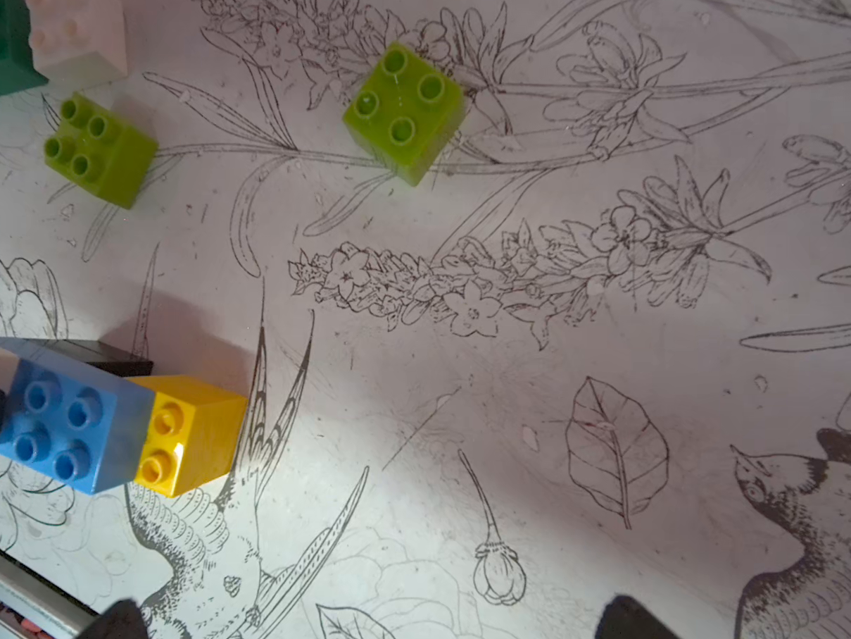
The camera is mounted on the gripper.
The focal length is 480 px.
If the white brick @ 79,53 and the lime lego brick @ 403,117 exchange spots in this image, where does the lime lego brick @ 403,117 sit relative to the white brick @ 79,53, left or right?

Left

If I want to set a napkin beside the lime lego brick @ 403,117 on the side away from the white brick @ 79,53, which side of the lime lego brick @ 403,117 is that in the image, right or left?

Right

Does hugging the left side of the frame give less or more clearance from the long blue brick @ 74,428 than hugging the right side?

Less

Scanning the photo from top to bottom, do you reach the white brick @ 79,53 after the long blue brick @ 74,428?

No

